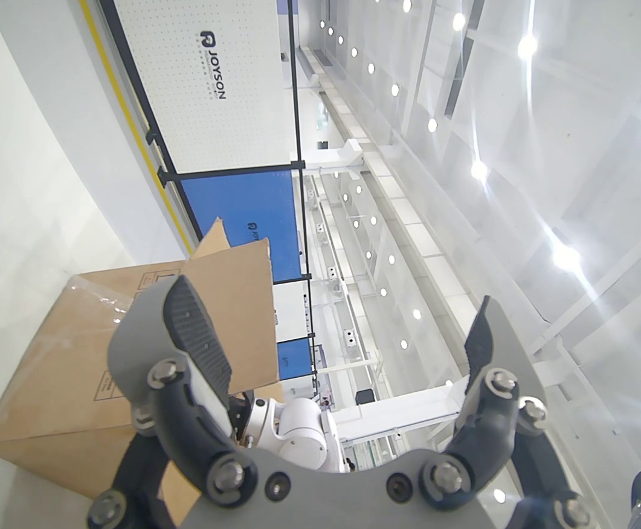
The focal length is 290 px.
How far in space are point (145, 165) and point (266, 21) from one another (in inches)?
50.79

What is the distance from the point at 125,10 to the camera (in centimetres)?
165.7

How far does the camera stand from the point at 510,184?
13.027 ft

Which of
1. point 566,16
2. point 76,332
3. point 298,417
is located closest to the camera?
point 76,332

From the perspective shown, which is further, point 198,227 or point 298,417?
point 198,227

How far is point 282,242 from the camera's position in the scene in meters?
3.243

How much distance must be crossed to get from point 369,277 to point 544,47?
5.512 metres

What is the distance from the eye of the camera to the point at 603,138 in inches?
107.57

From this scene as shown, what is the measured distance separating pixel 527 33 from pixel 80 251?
487.2 cm

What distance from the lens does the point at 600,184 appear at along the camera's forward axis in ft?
9.371

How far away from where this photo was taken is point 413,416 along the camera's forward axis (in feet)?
14.376

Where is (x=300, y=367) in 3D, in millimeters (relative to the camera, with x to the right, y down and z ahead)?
(-363, 1922, 5310)

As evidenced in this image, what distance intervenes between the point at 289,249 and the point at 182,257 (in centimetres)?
110.8

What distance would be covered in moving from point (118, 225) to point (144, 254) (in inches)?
12.26

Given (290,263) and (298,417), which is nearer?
(298,417)

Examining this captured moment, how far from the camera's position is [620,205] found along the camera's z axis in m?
2.680

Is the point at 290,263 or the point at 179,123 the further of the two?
the point at 290,263

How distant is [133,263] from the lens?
0.578m

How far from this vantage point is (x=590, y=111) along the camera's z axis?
279.8cm

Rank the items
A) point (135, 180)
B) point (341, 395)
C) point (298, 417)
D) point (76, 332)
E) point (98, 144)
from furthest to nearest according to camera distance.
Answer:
1. point (341, 395)
2. point (135, 180)
3. point (98, 144)
4. point (298, 417)
5. point (76, 332)

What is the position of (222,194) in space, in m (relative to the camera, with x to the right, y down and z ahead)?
(-0.879, -0.623, 2.676)

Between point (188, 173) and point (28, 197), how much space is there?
229.6cm

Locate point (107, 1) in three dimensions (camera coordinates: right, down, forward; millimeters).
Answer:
(-1194, -1465, 1619)
